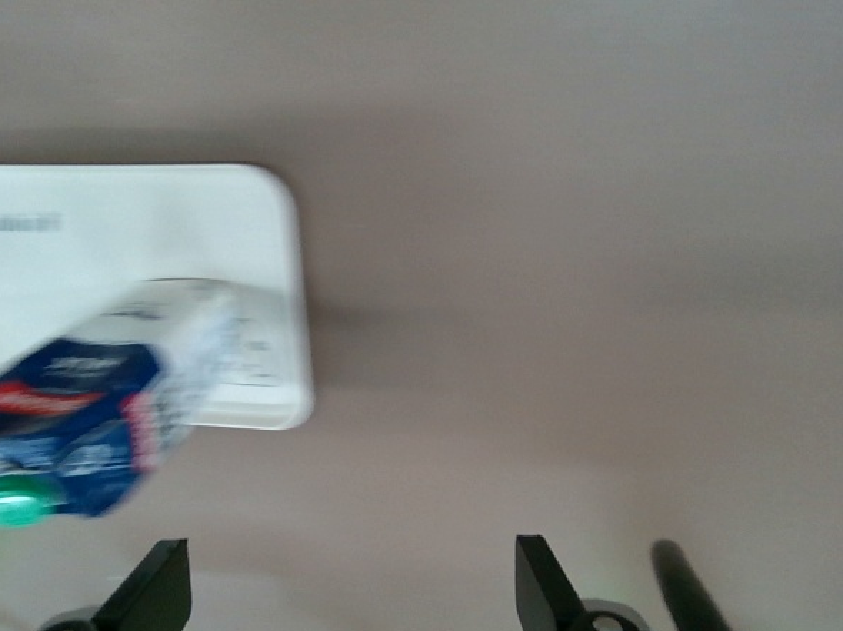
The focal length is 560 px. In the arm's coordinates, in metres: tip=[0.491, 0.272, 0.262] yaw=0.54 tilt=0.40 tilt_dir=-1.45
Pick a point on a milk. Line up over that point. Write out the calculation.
Milk: pixel (63, 416)
Spot straight below the gripper: (432, 258)
Error right in the image ≈ -0.157 m
Error up in the image ≈ -0.021 m
Image right, in the arm's axes = (cos(yaw), sin(yaw)) = (cos(0.54), sin(0.54)) = (0.858, 0.514)
Image up, in the arm's axes = (-sin(yaw), cos(yaw)) = (-0.514, 0.858)
Move = error right × image right + error up × image up = -0.157 × (0.858, 0.514) + (-0.021) × (-0.514, 0.858) = (-0.124, -0.099) m
Target = tip + move = (0.491, 0.272) + (-0.124, -0.099) = (0.367, 0.173) m
Distance to move = √((-0.124)² + (-0.099)²) = 0.159 m
Lined up before moving (within 0.02 m)? 0.159 ≥ 0.02, so no
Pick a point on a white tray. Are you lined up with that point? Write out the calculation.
White tray: pixel (116, 257)
Spot straight below the gripper: (432, 258)
Error right in the image ≈ -0.240 m
Error up in the image ≈ -0.006 m
Image right, in the arm's axes = (cos(yaw), sin(yaw)) = (cos(0.54), sin(0.54)) = (0.858, 0.514)
Image up, in the arm's axes = (-sin(yaw), cos(yaw)) = (-0.514, 0.858)
Move = error right × image right + error up × image up = -0.240 × (0.858, 0.514) + (-0.006) × (-0.514, 0.858) = (-0.203, -0.129) m
Target = tip + move = (0.491, 0.272) + (-0.203, -0.129) = (0.288, 0.143) m
Distance to move = √((-0.203)² + (-0.129)²) = 0.241 m
Lined up (within 0.02 m)? 0.241 ≥ 0.02, so no
